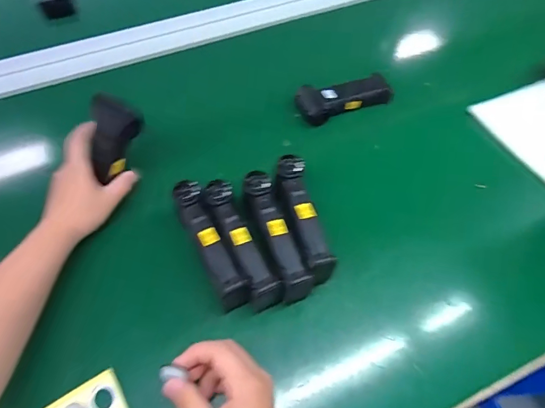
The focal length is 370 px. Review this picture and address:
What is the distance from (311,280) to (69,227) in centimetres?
28.7

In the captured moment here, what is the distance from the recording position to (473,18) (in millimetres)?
1826

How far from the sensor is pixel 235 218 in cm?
44.2

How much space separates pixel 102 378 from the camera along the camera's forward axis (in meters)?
0.398

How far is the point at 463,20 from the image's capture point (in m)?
1.850

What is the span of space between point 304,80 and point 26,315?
1.031m

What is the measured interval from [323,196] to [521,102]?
1.236ft

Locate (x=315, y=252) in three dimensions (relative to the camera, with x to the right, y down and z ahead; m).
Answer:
(0.046, 0.053, 0.423)

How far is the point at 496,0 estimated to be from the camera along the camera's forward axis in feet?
5.663

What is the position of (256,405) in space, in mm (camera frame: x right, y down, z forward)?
(-15, 173, 334)

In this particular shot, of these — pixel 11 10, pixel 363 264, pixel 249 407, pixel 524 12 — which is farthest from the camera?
pixel 524 12

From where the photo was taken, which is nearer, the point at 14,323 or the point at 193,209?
the point at 14,323

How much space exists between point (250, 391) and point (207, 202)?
20.7cm

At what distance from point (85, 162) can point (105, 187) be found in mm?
40

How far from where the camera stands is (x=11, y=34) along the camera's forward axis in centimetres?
91.1

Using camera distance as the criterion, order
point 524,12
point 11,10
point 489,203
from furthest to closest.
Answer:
point 524,12
point 11,10
point 489,203

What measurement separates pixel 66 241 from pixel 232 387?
0.819 ft

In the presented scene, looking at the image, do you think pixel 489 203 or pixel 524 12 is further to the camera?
pixel 524 12

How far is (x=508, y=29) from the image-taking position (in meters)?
1.800

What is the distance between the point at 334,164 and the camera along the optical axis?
0.605m

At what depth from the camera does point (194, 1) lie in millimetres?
986

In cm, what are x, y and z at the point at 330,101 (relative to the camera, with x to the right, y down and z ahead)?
(9.2, -16.6, 60.5)
